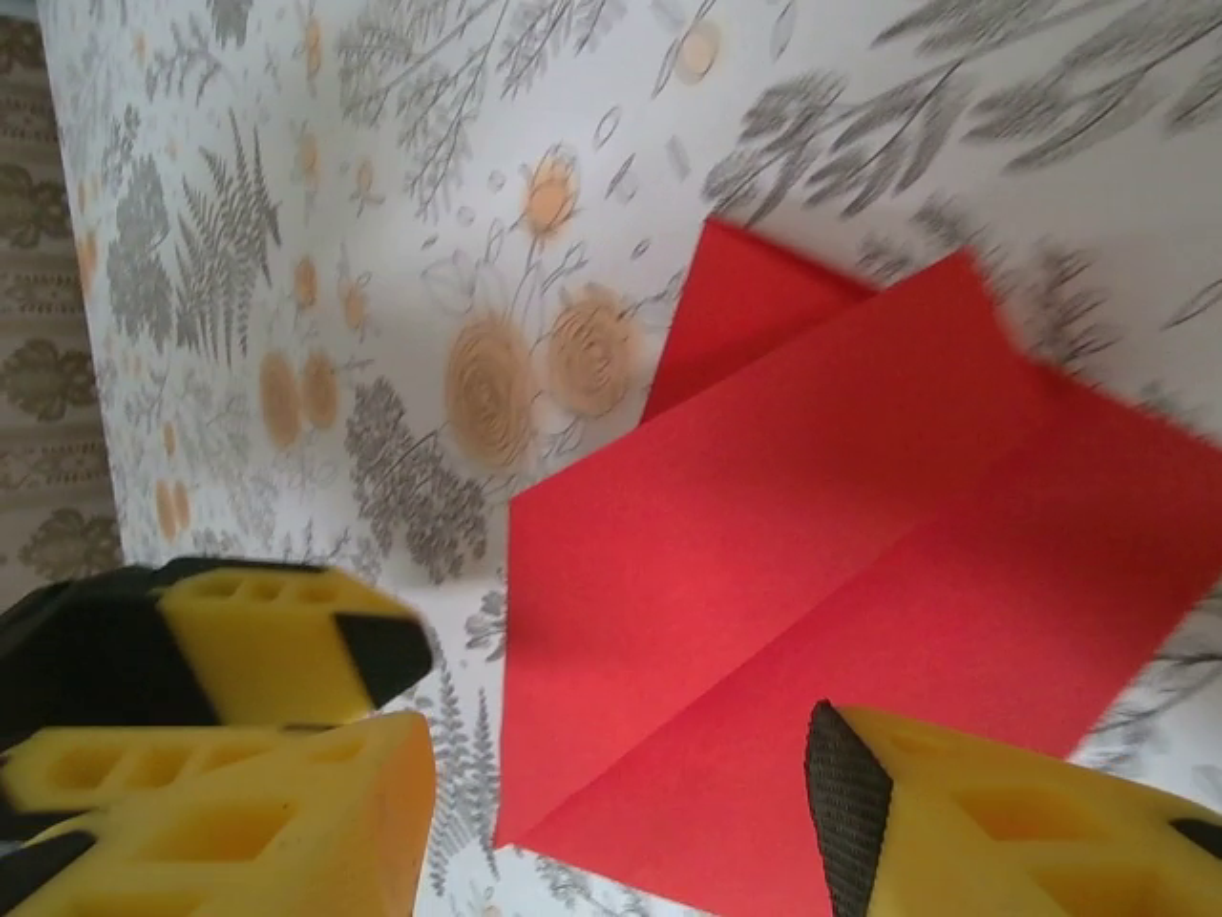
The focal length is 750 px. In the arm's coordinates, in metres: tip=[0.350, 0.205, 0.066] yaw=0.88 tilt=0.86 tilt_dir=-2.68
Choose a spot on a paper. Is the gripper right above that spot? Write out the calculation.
Paper: at (961, 543)
Where the gripper would land: (842, 634)
Gap right in the picture ≈ 0.020 m
Gap up in the picture ≈ 0.019 m
Picture right, in the arm's axes = (cos(yaw), sin(yaw)) = (cos(0.88), sin(0.88)) = (0.637, 0.771)
Picture up, in the arm's axes = (-sin(yaw), cos(yaw)) = (-0.771, 0.637)
Move = gap right · picture right + gap up · picture up = 0.020 · (0.637, 0.771) + 0.019 · (-0.771, 0.637) = (-0.002, 0.028) m
Goal = tip + move = (0.350, 0.205) + (-0.002, 0.028) = (0.348, 0.233) m
Distance to move = √((-0.002)² + 0.028²) = 0.028 m
Lined up (within 0.02 m)? 0.028 ≥ 0.02, so no
